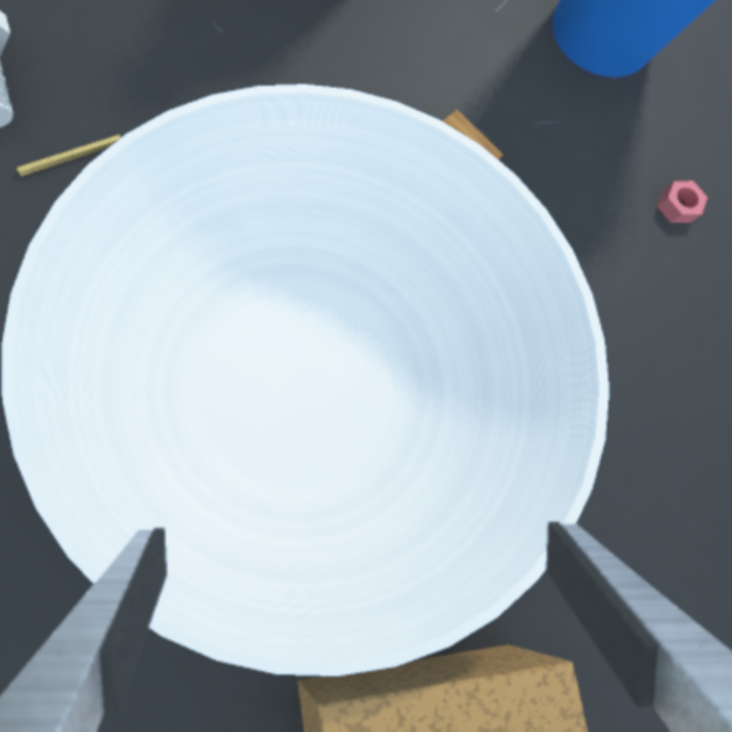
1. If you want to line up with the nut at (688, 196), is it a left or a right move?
right
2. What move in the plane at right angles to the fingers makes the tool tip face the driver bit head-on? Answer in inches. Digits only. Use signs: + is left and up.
4.1, 3.3
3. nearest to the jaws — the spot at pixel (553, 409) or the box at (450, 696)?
box at (450, 696)
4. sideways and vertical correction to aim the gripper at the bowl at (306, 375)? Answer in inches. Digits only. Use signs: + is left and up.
0.3, 0.0
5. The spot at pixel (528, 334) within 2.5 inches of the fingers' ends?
no
